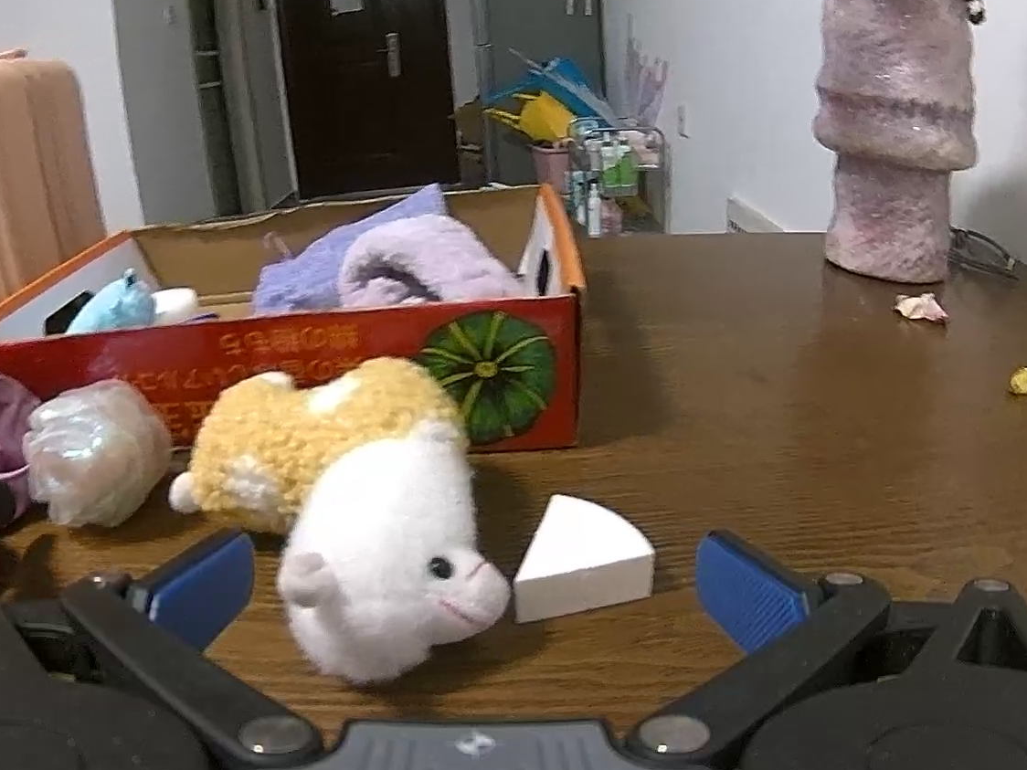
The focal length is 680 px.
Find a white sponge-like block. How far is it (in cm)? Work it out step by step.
Location: (590, 559)
Opposite edges: (522, 562), (646, 539)
Size in pixels = √((646 - 522)² + (562 - 539)²) = 126 px
Real size ≈ 3.9 cm
Distance = focal length · real size / size in pixels = 680 · 3.9 / 126 = 21.0 cm
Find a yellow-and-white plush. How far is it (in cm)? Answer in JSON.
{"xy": [265, 443], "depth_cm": 22.4}
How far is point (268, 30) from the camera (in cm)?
407.6
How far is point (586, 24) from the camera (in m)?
2.65
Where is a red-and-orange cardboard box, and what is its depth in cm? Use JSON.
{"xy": [503, 356], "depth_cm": 26.6}
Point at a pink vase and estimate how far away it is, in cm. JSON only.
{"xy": [894, 84], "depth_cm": 37.5}
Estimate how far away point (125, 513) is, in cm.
25.0
